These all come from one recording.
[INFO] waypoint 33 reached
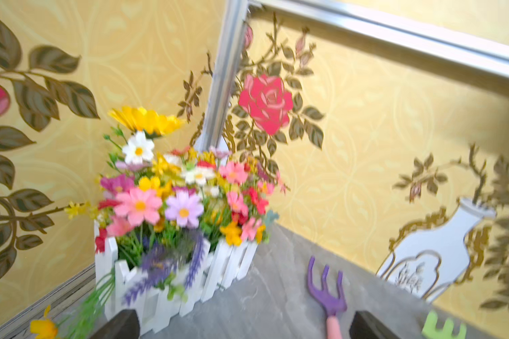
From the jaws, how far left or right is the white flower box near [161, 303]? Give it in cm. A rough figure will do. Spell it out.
Left nine centimetres.
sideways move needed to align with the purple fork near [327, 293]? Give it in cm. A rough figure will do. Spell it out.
Right fifteen centimetres.
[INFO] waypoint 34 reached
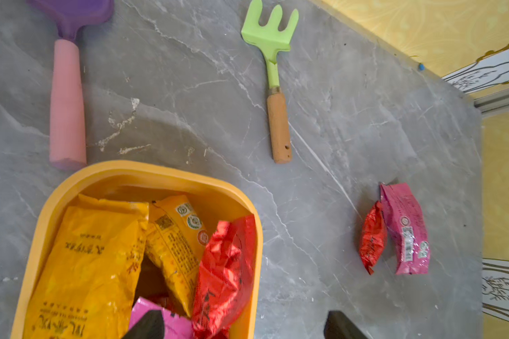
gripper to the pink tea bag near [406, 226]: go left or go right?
Right.
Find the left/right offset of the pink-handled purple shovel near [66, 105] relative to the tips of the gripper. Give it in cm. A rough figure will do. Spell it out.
Left fifteen centimetres.
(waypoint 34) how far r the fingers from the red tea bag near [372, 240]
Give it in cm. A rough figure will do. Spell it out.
Twenty-nine centimetres.
